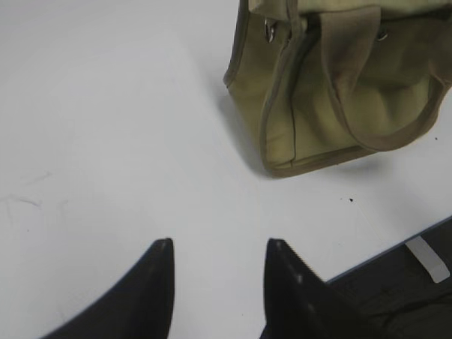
Q1. Determine the axial distance between the fingertips and the bag at (309, 97).
A1. 10.4 inches

Q2. How far to the side of the end effector does the bag at (309, 97) lie?
A2. 3.6 inches right

